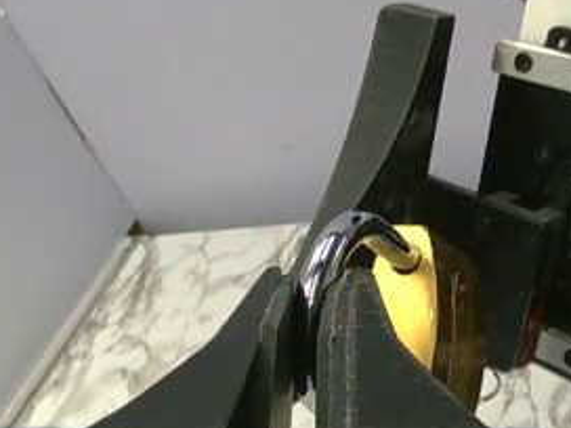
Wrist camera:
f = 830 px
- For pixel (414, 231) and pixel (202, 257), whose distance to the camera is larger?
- Pixel (202, 257) is further.
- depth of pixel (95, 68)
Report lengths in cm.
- I'd estimate 95.7 cm.
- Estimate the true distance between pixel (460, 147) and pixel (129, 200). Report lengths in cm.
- Roughly 45.7 cm.
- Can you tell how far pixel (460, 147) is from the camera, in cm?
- It's about 85.1 cm away.
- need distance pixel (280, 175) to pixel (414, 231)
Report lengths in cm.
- My estimate is 79.4 cm.
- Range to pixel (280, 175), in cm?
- Roughly 97.0 cm.
